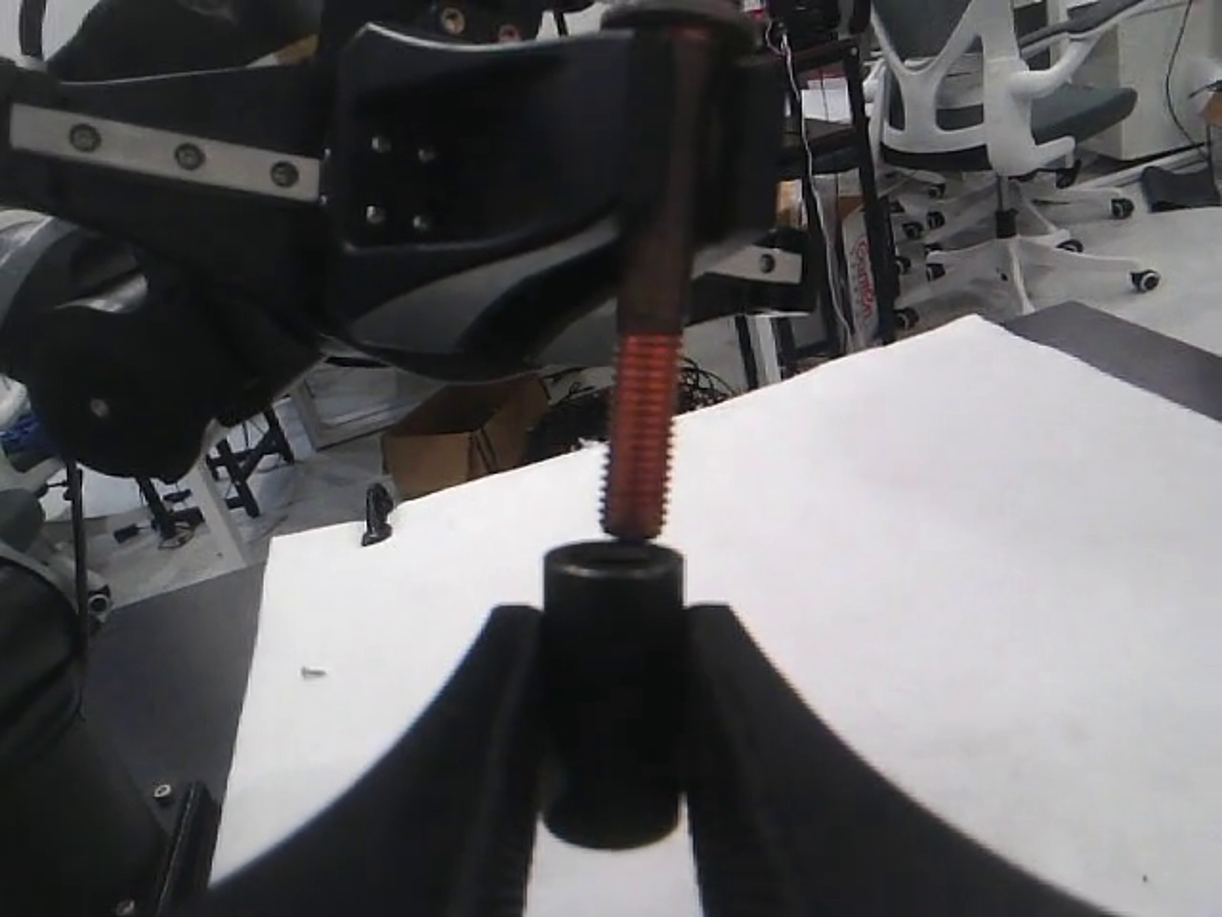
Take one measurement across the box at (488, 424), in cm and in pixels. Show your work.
True size ≈ 40.0 cm
Edges: (385, 457), (547, 407)
Size in the image = √((547 − 385)² + (457 − 407)²) = 170 px
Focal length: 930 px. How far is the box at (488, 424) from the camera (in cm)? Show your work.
Distance = focal length × true size / size in the image = 930 × 40.0 / 170 = 218.8 cm
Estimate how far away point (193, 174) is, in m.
0.159
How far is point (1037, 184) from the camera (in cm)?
282.1
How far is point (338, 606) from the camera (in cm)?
61.7
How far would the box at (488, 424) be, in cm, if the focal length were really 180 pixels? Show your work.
Distance = focal length × true size / size in the image = 180 × 40.0 / 170 = 42.4 cm
